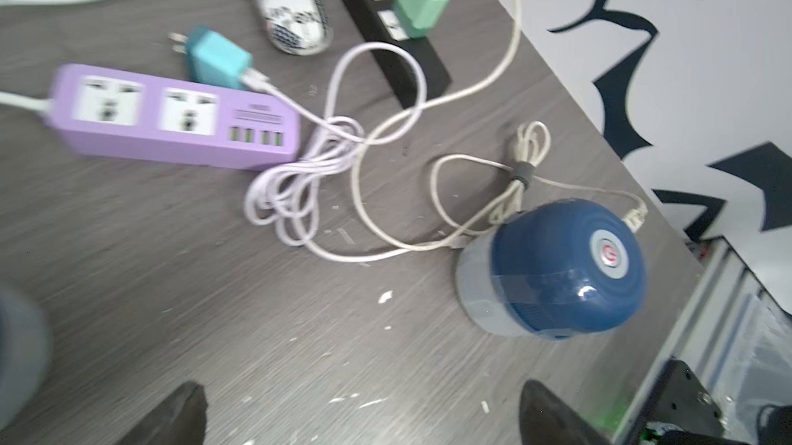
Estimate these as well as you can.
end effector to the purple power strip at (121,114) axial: 17 cm
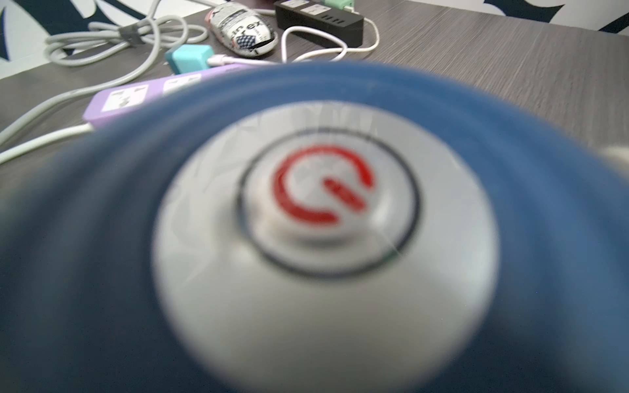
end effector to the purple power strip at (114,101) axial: 14 cm
